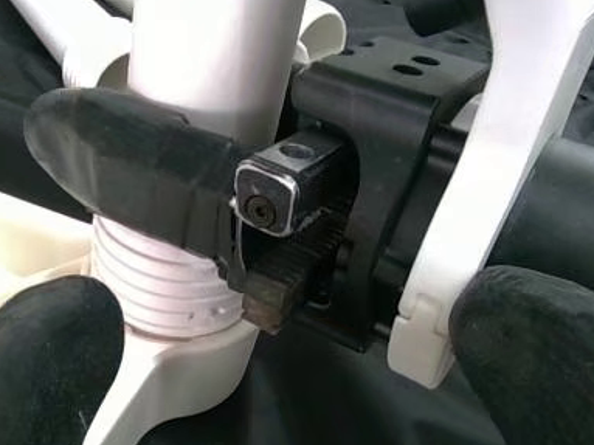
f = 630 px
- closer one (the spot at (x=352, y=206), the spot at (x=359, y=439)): The spot at (x=352, y=206).
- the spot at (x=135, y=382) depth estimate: 6 inches.
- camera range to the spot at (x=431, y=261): 4 inches.
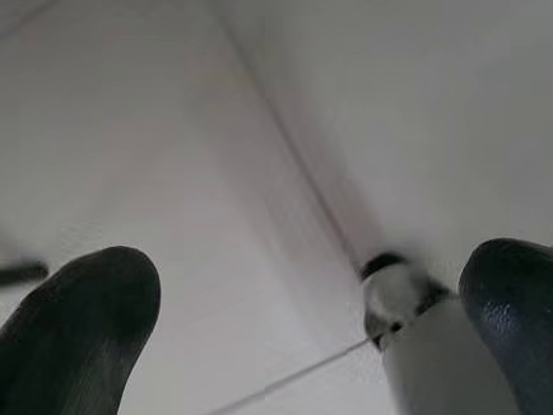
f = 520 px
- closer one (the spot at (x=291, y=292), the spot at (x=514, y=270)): The spot at (x=514, y=270).
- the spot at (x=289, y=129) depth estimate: 25 inches.
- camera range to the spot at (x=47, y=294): 3 inches.
